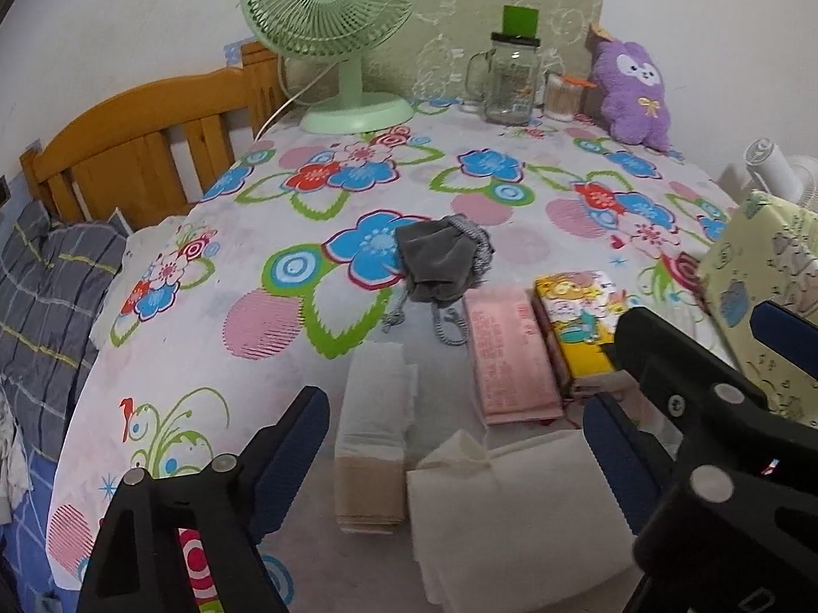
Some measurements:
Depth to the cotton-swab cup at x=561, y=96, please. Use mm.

Around 504 mm

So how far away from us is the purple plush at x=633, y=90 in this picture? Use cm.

Around 45.4 cm

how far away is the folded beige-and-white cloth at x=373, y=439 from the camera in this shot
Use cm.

Around 14.1 cm

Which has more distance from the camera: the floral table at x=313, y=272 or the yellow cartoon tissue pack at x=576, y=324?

The floral table

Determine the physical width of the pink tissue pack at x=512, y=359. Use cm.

Around 4.0 cm

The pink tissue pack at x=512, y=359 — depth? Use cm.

Around 18.1 cm

